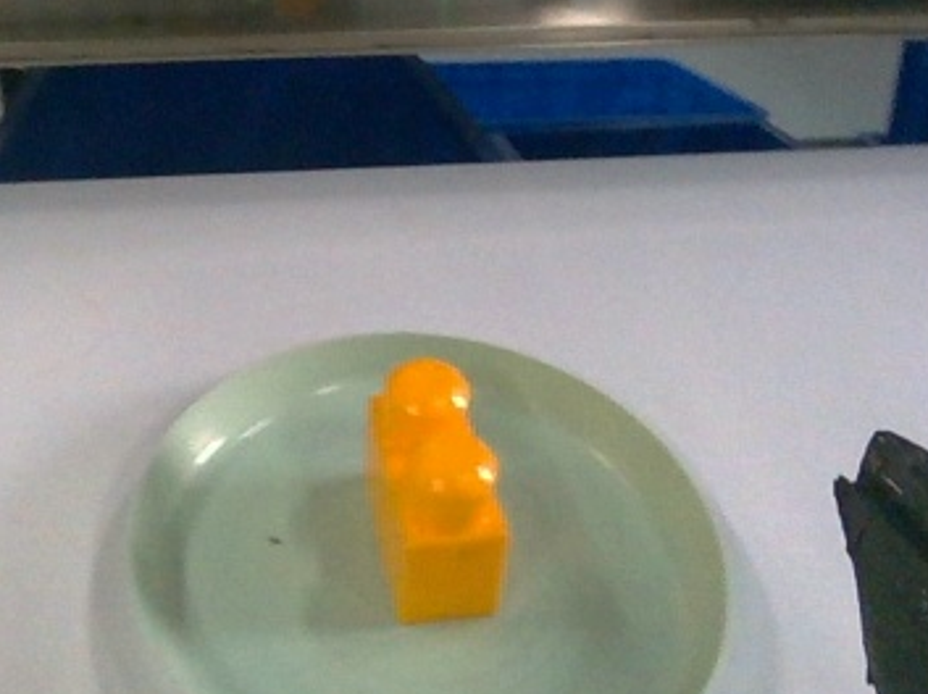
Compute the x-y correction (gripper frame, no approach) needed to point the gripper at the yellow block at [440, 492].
Right: 2.8 cm, down: 13.5 cm
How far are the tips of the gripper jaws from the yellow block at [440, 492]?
19.7 cm
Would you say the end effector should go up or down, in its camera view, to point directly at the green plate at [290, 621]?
Down
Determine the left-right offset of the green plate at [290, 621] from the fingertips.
Left: 1.3 cm
